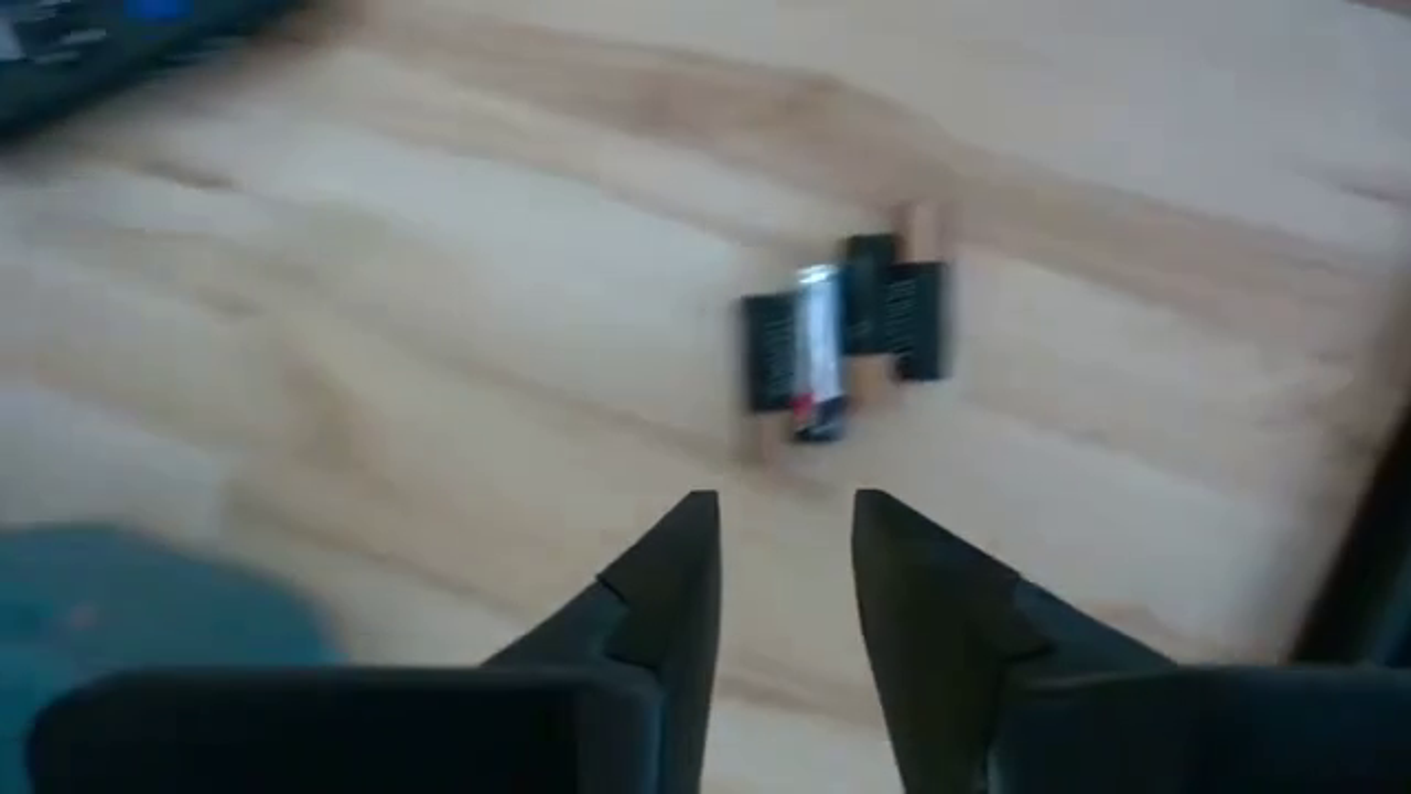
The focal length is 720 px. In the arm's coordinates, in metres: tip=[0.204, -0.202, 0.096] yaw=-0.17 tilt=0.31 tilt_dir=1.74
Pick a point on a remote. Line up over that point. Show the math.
Remote: at (80, 45)
Spot straight below the gripper: (791, 447)
Error right in the image ≈ -0.197 m
Error up in the image ≈ 0.113 m
Image right, in the arm's axes = (cos(yaw), sin(yaw)) = (cos(-0.17), sin(-0.17)) = (0.986, -0.169)
Image up, in the arm's axes = (-sin(yaw), cos(yaw)) = (0.169, 0.986)
Move = error right · image right + error up · image up = -0.197 · (0.986, -0.169) + 0.113 · (0.169, 0.986) = (-0.175, 0.145) m
New position = tip + move = (0.204, -0.202) + (-0.175, 0.145) = (0.029, -0.057) m
Distance to move = √((-0.175)² + 0.145²) = 0.227 m
Lined up already (within 0.02 m)? 0.227 ≥ 0.02, so no
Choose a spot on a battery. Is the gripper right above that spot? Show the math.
Battery: at (821, 398)
Spot straight below the gripper: (791, 447)
Error right in the image ≈ 0.009 m
Error up in the image ≈ 0.015 m
Image right, in the arm's axes = (cos(yaw), sin(yaw)) = (cos(-0.17), sin(-0.17)) = (0.986, -0.169)
Image up, in the arm's axes = (-sin(yaw), cos(yaw)) = (0.169, 0.986)
Move = error right · image right + error up · image up = 0.009 · (0.986, -0.169) + 0.015 · (0.169, 0.986) = (0.011, 0.013) m
New position = tip + move = (0.204, -0.202) + (0.011, 0.013) = (0.215, -0.189) m
Distance to move = √(0.011² + 0.013²) = 0.017 m
Lined up (within 0.02 m)? 0.017 < 0.02, so yes
